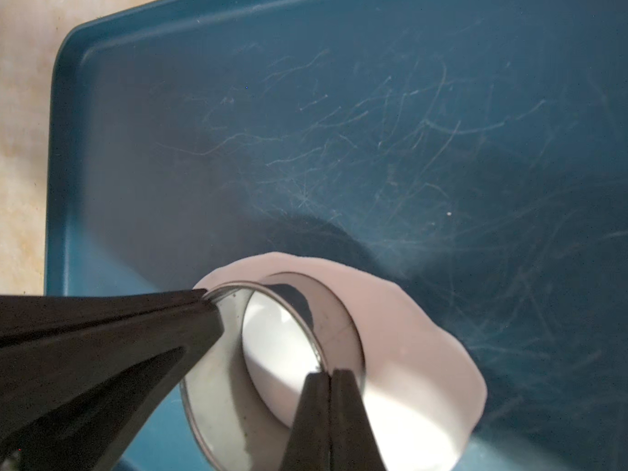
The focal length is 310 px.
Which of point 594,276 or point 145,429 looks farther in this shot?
point 145,429

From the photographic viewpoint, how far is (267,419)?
0.438 feet

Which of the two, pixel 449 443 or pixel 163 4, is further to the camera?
pixel 163 4

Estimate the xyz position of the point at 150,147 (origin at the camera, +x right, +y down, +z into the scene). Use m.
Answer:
(-0.096, -0.049, 0.184)

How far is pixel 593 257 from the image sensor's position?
0.291 ft

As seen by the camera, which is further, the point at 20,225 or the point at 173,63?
the point at 20,225

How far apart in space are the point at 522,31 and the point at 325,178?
0.082m

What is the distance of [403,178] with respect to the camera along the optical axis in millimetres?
114

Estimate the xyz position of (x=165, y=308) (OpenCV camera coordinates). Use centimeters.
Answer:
(-5.2, 2.4, 11.0)

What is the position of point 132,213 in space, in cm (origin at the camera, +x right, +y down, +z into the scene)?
(-11.3, -1.4, 19.5)

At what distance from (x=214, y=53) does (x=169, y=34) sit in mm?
39

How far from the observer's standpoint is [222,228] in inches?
6.24

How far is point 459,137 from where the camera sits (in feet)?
0.341

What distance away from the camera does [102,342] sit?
0.092 meters

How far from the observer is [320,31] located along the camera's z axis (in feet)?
0.415

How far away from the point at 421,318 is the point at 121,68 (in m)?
0.221

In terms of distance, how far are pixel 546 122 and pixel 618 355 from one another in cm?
6.8

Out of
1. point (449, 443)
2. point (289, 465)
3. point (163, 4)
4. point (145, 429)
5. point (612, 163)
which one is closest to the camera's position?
point (289, 465)

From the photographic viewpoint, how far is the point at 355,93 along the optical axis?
0.121m

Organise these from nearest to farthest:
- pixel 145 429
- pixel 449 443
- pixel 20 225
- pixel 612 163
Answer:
1. pixel 612 163
2. pixel 449 443
3. pixel 145 429
4. pixel 20 225

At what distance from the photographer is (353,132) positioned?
12.2cm

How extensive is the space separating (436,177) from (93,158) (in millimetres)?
224
